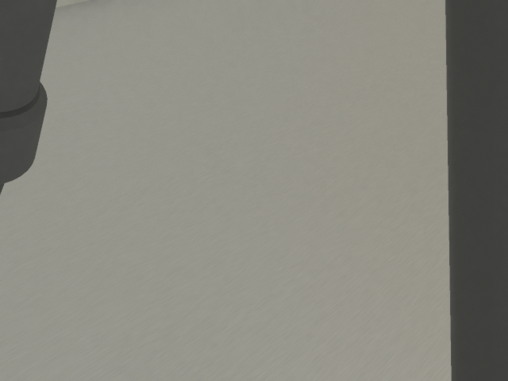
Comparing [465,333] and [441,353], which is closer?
[465,333]

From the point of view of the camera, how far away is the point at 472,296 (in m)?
0.199

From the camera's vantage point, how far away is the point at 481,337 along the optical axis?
0.199m

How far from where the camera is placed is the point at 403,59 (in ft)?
5.768

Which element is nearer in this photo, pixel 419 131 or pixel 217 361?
pixel 217 361

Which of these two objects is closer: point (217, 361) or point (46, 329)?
point (217, 361)

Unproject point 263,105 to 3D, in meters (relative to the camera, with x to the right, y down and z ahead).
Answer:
(0.017, -0.155, 1.481)

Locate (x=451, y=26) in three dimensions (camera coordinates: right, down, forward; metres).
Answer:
(0.046, -0.038, 0.187)

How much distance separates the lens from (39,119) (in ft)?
1.473

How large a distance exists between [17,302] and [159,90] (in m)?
0.792

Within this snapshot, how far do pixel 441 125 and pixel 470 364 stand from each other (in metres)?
1.181

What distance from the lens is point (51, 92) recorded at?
160.6 centimetres

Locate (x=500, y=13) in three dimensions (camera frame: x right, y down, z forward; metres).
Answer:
(0.051, -0.037, 0.167)

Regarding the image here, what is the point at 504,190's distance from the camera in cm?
17.9

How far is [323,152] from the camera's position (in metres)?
1.251

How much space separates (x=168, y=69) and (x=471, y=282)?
1586 millimetres

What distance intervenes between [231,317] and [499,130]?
26.42 inches

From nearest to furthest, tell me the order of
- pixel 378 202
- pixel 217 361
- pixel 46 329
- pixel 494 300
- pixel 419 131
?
1. pixel 494 300
2. pixel 217 361
3. pixel 46 329
4. pixel 378 202
5. pixel 419 131

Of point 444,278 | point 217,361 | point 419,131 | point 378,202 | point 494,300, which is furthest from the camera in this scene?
point 419,131

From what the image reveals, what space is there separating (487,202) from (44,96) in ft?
1.082

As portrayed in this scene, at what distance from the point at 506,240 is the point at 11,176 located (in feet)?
1.105

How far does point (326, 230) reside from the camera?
1003 millimetres

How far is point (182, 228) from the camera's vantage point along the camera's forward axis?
3.347 feet
